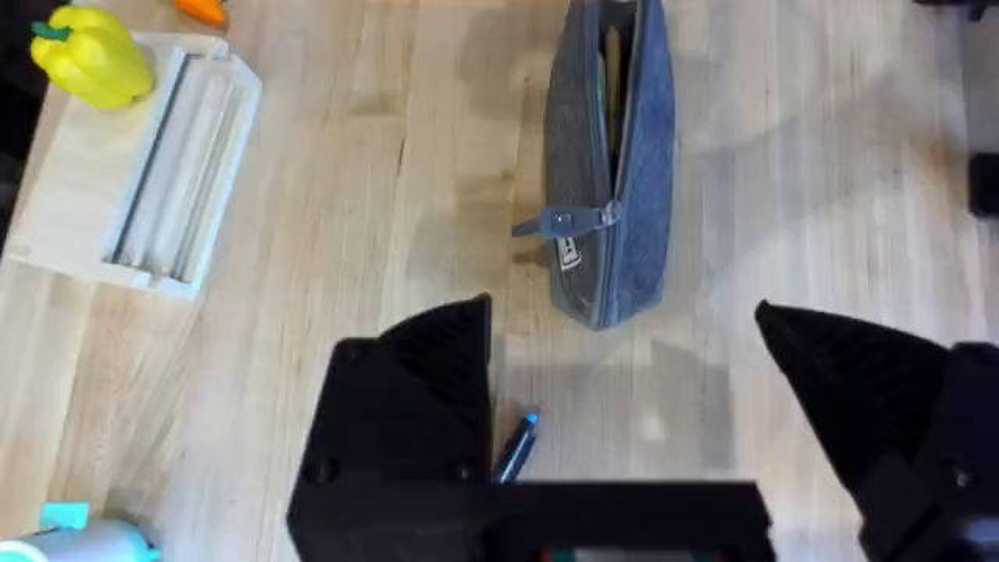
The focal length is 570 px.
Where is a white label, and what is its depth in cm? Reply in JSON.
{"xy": [570, 258], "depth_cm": 35.7}
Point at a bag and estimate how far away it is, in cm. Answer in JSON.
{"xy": [601, 220], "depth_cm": 31.5}
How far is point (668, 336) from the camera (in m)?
0.395
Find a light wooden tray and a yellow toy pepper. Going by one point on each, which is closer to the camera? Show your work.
Light wooden tray: at (119, 220), depth ≈ 39.9 cm
Yellow toy pepper: at (85, 49), depth ≈ 36.1 cm
Comparison: 36.1 < 39.9
Answer: yellow toy pepper
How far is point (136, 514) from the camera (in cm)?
40.5
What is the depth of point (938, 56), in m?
0.422
